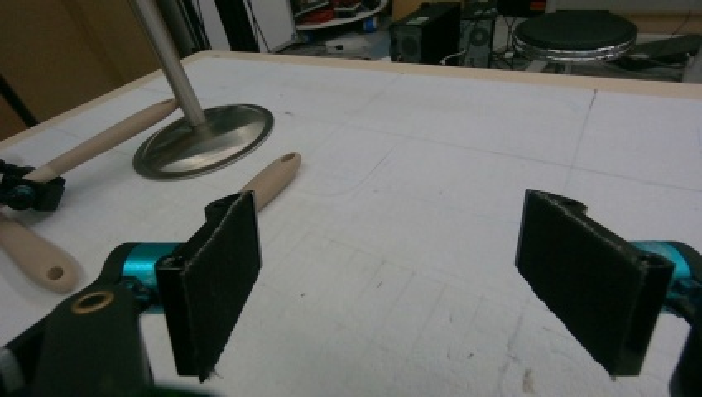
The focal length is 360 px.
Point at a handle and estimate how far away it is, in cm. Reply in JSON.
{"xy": [272, 179], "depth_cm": 27.7}
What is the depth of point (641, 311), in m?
0.065
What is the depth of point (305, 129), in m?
0.362
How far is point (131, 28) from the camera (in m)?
1.690
